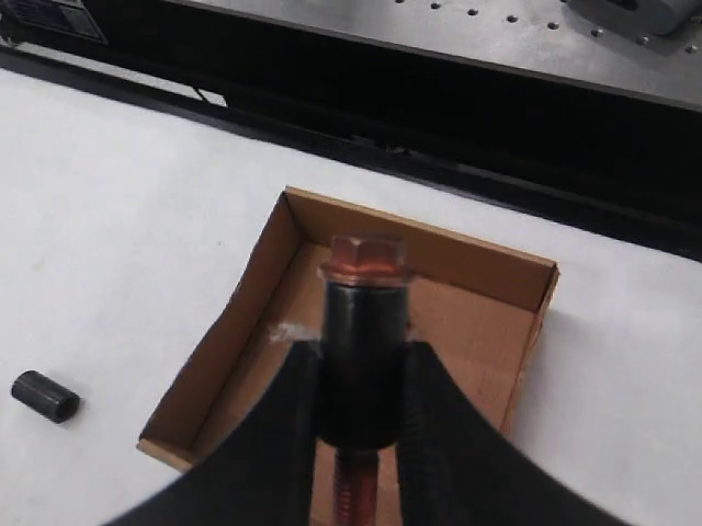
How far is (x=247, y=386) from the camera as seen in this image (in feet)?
0.934

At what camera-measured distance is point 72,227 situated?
34.9 cm

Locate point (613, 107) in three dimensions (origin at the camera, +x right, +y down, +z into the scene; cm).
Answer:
(13.9, -7.2, 29.6)

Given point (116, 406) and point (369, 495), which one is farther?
point (116, 406)

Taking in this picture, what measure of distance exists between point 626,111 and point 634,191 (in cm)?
6.2

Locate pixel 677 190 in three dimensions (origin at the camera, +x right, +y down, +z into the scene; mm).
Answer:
(189, -29, 321)

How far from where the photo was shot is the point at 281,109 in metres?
0.398

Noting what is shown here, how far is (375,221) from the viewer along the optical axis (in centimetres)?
27.7

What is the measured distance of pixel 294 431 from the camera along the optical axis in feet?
0.259

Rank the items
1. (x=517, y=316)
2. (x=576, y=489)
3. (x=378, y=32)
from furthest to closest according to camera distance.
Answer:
(x=378, y=32) > (x=517, y=316) > (x=576, y=489)

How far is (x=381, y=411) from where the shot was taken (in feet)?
0.353

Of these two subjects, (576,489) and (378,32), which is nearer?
(576,489)

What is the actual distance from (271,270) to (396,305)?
0.206m

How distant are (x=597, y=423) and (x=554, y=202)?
127 millimetres

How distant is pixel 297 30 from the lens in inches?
13.58

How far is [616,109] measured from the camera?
295mm

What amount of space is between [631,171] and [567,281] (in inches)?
3.39

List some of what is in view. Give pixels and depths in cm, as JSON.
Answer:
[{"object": "copper bolt", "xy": [364, 262], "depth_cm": 10.4}, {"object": "black sleeve", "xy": [362, 341], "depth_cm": 10.6}]
